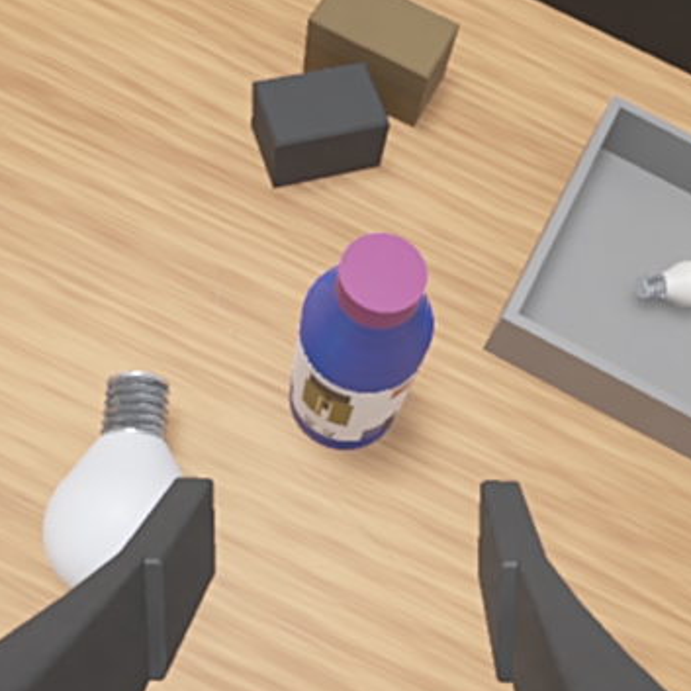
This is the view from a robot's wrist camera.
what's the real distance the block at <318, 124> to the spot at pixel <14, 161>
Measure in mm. 147 mm
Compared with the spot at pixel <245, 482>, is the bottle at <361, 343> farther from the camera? no
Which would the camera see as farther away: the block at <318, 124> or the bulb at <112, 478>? the block
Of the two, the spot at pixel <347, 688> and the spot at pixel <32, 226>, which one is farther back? the spot at pixel <32, 226>
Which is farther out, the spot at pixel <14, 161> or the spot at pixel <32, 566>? the spot at pixel <14, 161>
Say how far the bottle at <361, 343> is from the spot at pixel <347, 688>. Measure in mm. 147 mm
